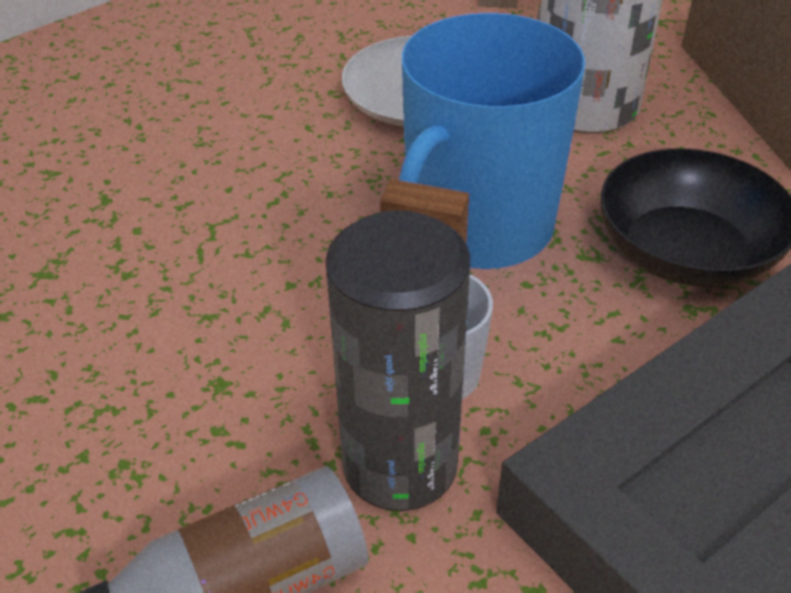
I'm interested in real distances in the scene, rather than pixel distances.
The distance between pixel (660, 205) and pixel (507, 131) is 14.9 cm.
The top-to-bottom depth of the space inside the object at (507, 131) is 10.4 cm.
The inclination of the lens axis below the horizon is 44°.
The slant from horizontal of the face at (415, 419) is 90°.
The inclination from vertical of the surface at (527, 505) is 0°.
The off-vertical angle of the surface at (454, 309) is 0°.
